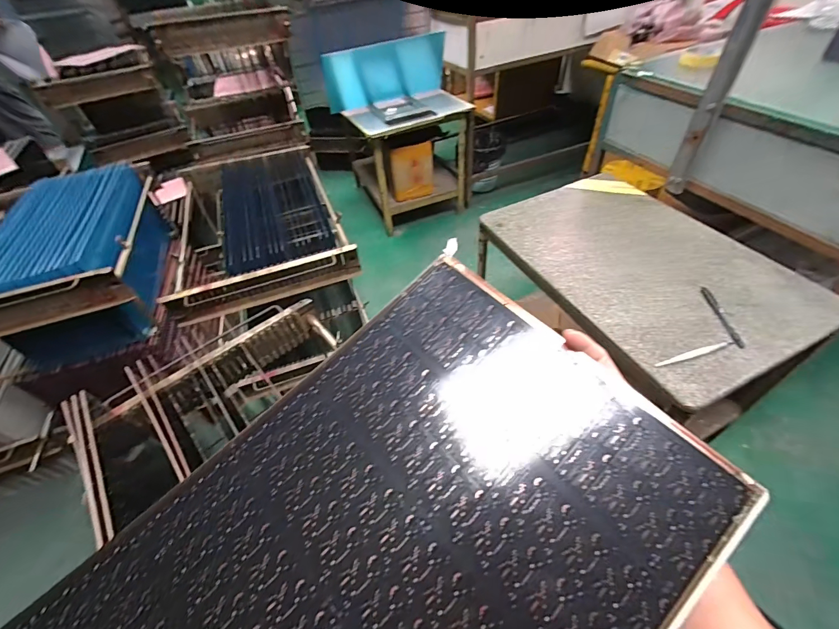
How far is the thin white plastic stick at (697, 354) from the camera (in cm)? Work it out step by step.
Edge pixels: (654, 366), (731, 343)
Actual size ≈ 13.3 cm
Size in the image = √((731 − 654)² + (366 − 343)²) = 80 px
Focal length ≈ 370 px
Distance from the camera = focal length × actual size ÷ size in the image = 370 × 13.3 ÷ 80 = 61.5 cm
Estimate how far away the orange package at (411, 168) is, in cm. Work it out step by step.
Edge pixels: (411, 145), (411, 200)
Actual size ≈ 24.7 cm
Size in the image = 200 − 145 = 55 px
Distance from the camera = focal length × actual size ÷ size in the image = 370 × 24.7 ÷ 55 = 166.2 cm
